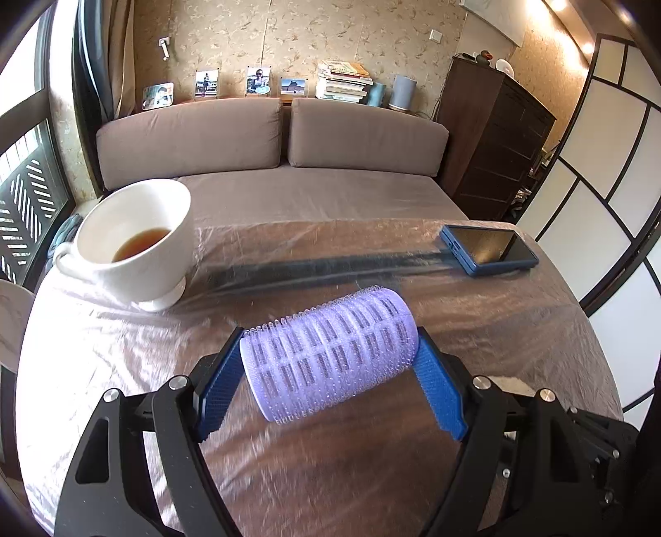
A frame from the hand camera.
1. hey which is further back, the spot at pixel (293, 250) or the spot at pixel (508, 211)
the spot at pixel (508, 211)
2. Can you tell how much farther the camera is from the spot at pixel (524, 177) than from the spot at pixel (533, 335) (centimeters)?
approximately 129.9 centimetres
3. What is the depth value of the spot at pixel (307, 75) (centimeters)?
approximately 110.8 centimetres
